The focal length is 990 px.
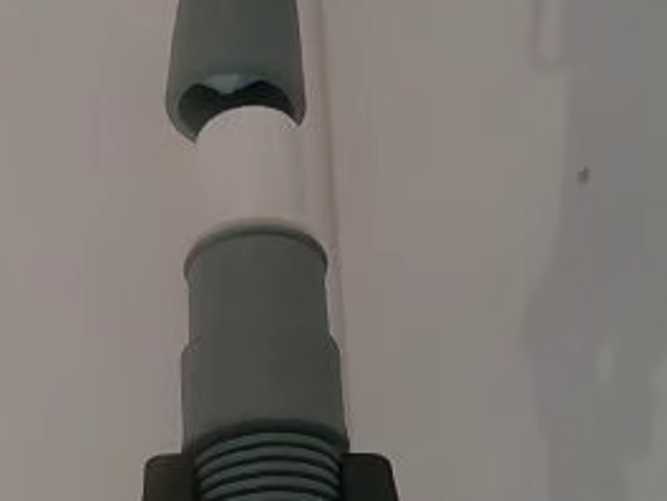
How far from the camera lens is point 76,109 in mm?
393

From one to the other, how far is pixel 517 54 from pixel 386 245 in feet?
0.26

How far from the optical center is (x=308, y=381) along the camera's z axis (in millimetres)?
156

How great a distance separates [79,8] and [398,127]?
13.9 centimetres

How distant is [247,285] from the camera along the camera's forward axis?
0.17 meters

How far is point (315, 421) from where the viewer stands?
0.501ft

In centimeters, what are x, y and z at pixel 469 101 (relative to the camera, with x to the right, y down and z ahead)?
(4.7, -5.2, 36.9)

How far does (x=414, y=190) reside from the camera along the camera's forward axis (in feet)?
1.22

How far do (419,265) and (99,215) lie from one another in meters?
0.12

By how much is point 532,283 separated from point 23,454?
19.0 centimetres

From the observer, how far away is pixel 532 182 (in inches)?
13.83

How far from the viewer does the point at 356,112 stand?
0.38 meters

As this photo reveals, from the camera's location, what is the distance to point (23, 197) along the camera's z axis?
0.38 m

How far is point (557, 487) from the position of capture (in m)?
0.32

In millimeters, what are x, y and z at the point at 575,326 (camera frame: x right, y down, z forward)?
(79, 26, 334)

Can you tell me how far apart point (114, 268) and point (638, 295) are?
0.19m

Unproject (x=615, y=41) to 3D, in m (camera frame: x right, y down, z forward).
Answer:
(0.092, -0.068, 0.348)
